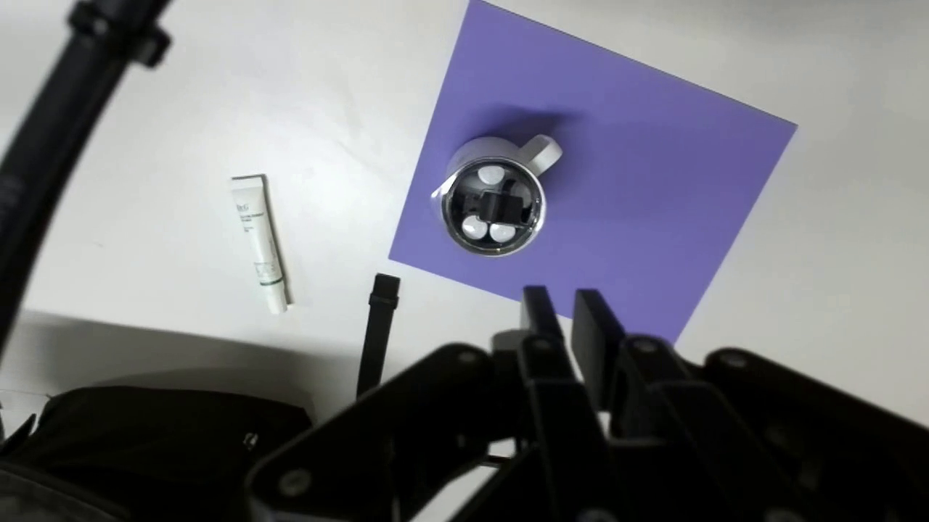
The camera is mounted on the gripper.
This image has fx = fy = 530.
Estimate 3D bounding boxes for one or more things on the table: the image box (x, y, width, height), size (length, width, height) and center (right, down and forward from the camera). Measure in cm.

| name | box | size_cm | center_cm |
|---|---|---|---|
| white tube | [230, 176, 57, 138] | [14.0, 2.9, 2.0] | [-20.5, -1.3, 54.0] |

